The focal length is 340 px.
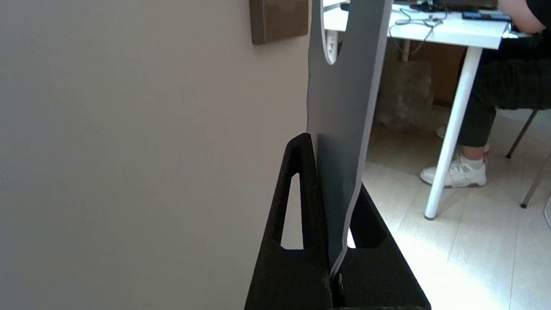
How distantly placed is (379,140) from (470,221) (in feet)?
2.165

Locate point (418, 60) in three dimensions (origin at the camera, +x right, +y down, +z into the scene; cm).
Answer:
(86.9, -57.5, 206.6)

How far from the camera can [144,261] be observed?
1.365 feet

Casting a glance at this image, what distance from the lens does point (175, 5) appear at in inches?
12.83

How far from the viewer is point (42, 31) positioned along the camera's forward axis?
0.870ft

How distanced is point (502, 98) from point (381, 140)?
71.1 centimetres

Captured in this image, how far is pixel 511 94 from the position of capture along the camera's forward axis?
1.200 m

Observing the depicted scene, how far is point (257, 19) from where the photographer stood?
1.256ft

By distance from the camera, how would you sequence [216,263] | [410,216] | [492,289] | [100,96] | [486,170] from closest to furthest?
1. [100,96]
2. [216,263]
3. [492,289]
4. [410,216]
5. [486,170]

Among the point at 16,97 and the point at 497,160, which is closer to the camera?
the point at 16,97

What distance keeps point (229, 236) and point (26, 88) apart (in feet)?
1.038

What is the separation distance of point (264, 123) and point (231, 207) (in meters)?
0.126

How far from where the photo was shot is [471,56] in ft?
3.308

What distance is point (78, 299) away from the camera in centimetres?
37.6

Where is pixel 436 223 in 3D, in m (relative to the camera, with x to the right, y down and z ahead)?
(0.645, 0.277, 1.346)

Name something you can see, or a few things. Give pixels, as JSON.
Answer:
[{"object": "sign", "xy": [346, 101]}]

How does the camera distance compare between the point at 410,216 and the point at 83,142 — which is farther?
the point at 410,216

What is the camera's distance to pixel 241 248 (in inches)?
20.93
